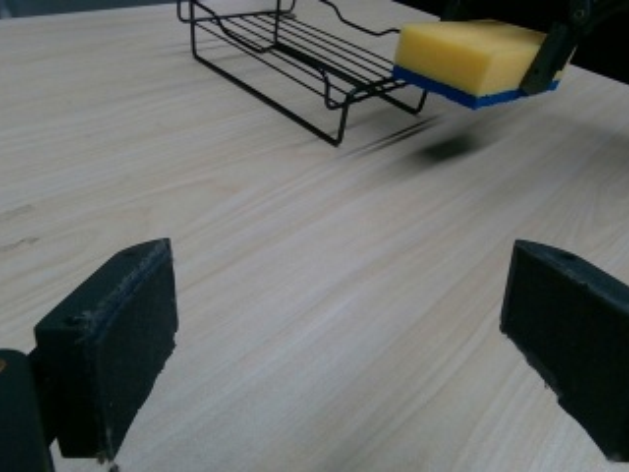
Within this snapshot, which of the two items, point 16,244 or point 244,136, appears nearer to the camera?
point 16,244

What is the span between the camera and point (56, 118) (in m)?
0.299

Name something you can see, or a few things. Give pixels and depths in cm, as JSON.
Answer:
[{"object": "rack", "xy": [299, 59], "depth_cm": 42.8}, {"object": "sponge", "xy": [464, 54], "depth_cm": 24.7}]

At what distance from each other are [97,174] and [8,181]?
0.048 meters

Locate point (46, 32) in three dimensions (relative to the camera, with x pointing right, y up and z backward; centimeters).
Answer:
(-26.2, 19.9, -40.7)

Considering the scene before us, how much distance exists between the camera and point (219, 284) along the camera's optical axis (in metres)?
0.211

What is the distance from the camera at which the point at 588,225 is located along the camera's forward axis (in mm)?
295

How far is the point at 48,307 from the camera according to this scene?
0.186 metres

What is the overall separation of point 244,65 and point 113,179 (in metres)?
0.210

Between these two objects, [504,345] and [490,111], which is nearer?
[504,345]

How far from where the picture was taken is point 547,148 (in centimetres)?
37.3

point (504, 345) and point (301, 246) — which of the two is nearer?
point (504, 345)

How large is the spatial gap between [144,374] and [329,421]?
0.106 meters

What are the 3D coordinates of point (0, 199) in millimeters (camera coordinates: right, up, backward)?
(-175, 20, -231)

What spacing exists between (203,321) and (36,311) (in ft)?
0.239

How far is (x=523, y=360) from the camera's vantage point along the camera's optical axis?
0.666 ft

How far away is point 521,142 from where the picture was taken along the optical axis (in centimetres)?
37.5

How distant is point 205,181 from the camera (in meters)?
0.269
